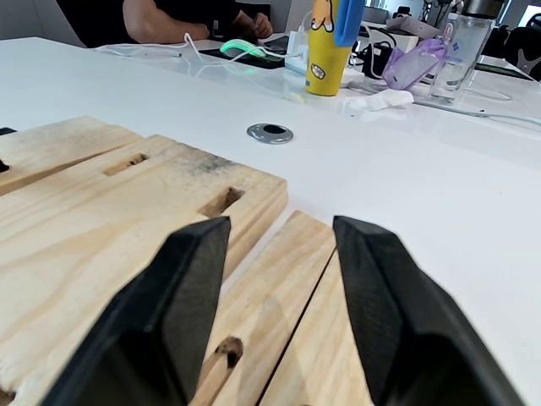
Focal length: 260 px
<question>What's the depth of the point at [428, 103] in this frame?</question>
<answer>~52.4 cm</answer>
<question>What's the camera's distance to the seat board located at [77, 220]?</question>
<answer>~14.2 cm</answer>
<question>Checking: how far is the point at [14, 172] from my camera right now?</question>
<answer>~16.8 cm</answer>
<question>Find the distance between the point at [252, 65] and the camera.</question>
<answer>~66.2 cm</answer>
